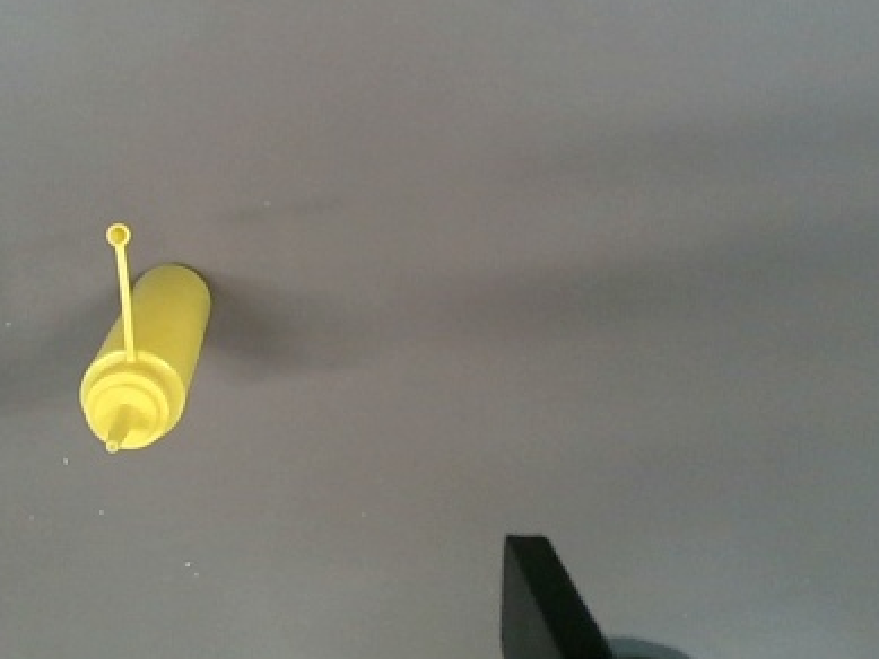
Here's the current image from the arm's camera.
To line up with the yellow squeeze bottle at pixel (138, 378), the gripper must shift left.
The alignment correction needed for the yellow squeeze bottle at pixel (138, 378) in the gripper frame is 0.064 meters left and 0.028 meters down.
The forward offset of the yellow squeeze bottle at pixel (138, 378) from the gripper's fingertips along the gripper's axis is 0.220 meters.
